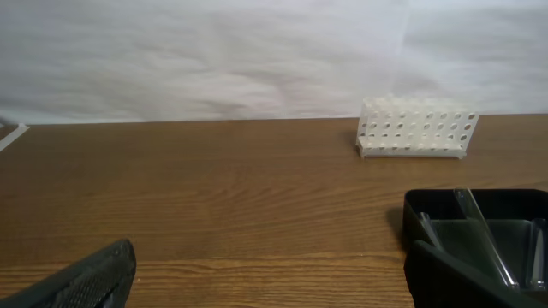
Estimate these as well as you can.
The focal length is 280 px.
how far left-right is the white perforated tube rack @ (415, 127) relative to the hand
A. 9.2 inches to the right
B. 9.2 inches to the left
A. 9.2 inches to the right
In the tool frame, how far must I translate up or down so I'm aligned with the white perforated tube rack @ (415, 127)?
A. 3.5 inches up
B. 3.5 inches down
B. 3.5 inches down
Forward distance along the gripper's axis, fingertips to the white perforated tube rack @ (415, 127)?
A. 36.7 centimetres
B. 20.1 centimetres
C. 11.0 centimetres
A. 36.7 centimetres
